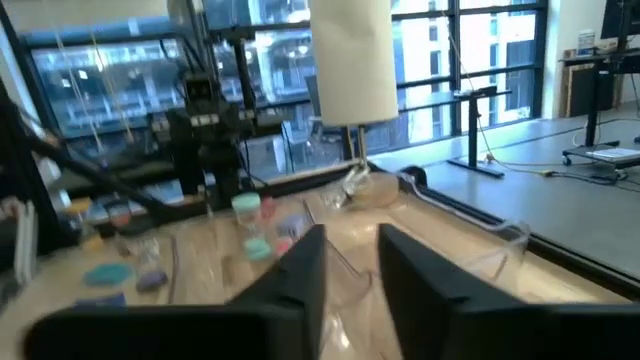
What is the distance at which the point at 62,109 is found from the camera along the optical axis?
311.2 cm

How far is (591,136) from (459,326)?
173.35 inches

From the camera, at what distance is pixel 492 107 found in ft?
15.85

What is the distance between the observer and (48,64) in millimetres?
2989

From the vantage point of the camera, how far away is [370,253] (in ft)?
1.63

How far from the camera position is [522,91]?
4.93 m

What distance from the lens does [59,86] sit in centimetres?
306.2

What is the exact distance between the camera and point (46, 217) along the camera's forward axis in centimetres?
62.9

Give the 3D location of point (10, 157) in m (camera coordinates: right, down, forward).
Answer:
(-0.578, -0.042, 0.583)

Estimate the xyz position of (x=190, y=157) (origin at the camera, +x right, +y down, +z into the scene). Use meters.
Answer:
(-0.447, -0.075, 1.056)

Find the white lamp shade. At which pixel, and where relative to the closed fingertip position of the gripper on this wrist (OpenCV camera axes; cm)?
(352, 60), offset (3.6, -23.5, 47.4)

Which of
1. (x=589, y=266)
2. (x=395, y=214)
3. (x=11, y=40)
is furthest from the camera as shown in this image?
(x=11, y=40)

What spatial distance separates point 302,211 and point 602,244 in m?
2.17

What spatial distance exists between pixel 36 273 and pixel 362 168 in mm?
633

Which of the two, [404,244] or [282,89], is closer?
[404,244]

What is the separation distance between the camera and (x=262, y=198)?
785 millimetres

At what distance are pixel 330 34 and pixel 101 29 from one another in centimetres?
354.8

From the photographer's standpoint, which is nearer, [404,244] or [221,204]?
[404,244]
